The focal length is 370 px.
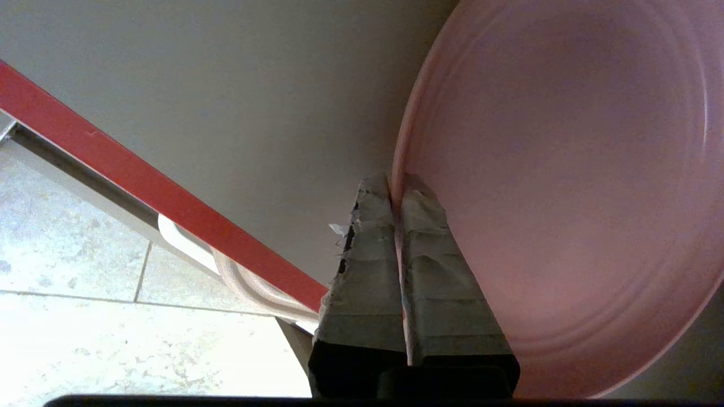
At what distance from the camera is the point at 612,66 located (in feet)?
0.589

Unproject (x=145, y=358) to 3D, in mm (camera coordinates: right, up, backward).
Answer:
(-337, -230, -563)

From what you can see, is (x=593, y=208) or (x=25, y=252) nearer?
(x=593, y=208)

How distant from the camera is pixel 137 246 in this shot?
0.533 m

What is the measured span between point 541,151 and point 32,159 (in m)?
0.470

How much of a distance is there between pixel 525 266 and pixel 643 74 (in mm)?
115

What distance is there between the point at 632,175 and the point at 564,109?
65mm

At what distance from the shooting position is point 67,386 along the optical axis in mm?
522

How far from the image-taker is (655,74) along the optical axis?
0.606 ft

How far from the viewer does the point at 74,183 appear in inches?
15.39

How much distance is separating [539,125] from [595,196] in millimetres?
62

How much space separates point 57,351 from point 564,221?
650mm

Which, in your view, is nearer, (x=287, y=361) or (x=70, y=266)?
(x=70, y=266)

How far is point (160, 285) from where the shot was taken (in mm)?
556

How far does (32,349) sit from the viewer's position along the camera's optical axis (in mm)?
495

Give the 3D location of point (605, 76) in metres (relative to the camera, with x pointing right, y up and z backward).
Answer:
(0.122, 0.067, -0.181)

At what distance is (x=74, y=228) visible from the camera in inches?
19.40

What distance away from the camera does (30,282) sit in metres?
0.480

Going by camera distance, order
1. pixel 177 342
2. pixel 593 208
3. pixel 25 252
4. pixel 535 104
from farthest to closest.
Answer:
pixel 177 342 > pixel 25 252 > pixel 593 208 > pixel 535 104

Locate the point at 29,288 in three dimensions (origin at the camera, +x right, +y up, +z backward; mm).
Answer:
(-443, -103, -481)

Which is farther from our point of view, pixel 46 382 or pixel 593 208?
pixel 46 382

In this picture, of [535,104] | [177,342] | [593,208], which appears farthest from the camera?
[177,342]

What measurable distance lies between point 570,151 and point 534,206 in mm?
34
